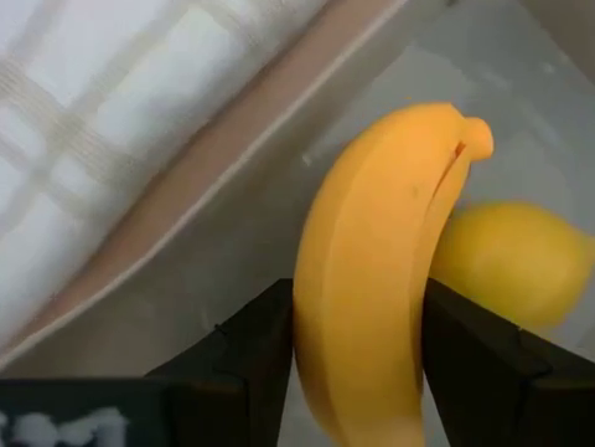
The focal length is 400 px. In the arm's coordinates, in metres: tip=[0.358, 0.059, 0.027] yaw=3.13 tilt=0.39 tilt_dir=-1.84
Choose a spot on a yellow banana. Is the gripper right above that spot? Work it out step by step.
Yellow banana: pixel (374, 250)
Where the gripper would land: (352, 292)
Gap right in the image ~ -0.002 m
Gap up in the image ~ 0.013 m
Image right, in the arm's axes = (cos(yaw), sin(yaw)) = (cos(3.13), sin(3.13)) = (-1.000, 0.012)
Image up, in the arm's axes = (-sin(yaw), cos(yaw)) = (-0.012, -1.000)
Move = gap right * image right + gap up * image up = -0.002 * (-1.000, 0.012) + 0.013 * (-0.012, -1.000) = (0.002, -0.013) m
Goal = tip + move = (0.358, 0.059) + (0.002, -0.013) = (0.360, 0.046) m
Length of the move = sqrt(0.002**2 + (-0.013)**2) = 0.013 m
Lined up (within 0.02 m)? 0.013 < 0.02, so yes
